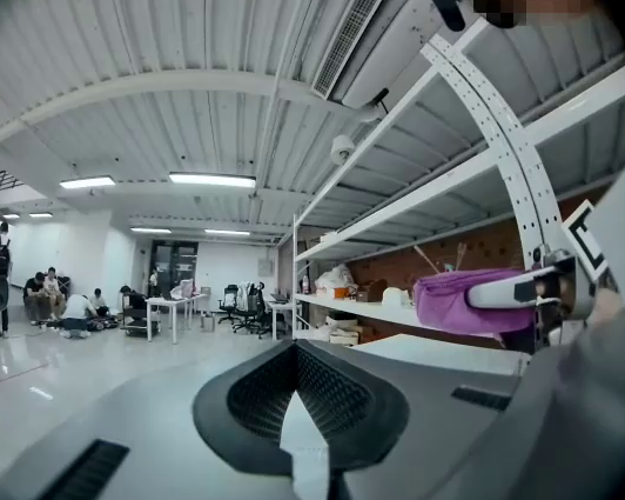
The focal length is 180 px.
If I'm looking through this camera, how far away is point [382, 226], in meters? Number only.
0.940
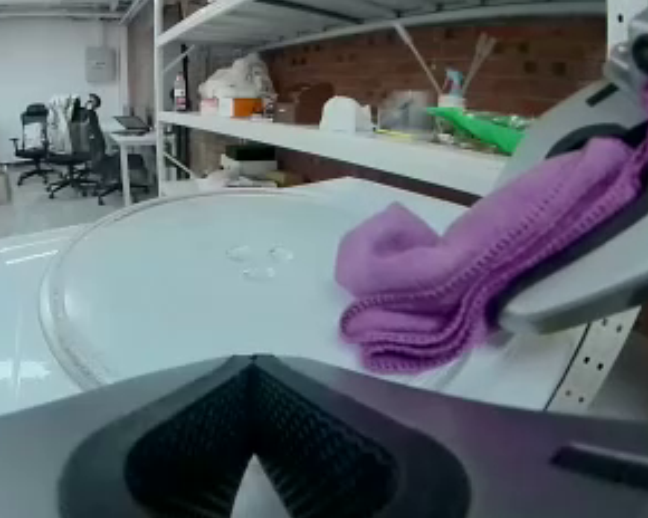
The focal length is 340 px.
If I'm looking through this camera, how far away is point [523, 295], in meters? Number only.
0.125
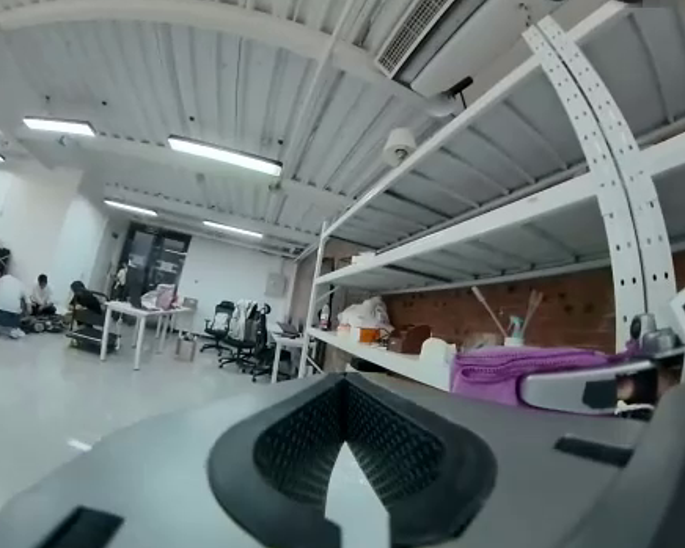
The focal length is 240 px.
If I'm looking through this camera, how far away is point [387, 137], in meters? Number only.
2.139
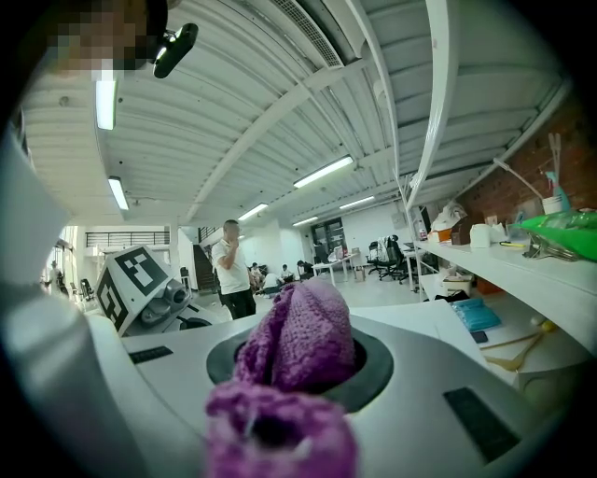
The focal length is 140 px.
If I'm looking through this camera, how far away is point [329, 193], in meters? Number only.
4.444
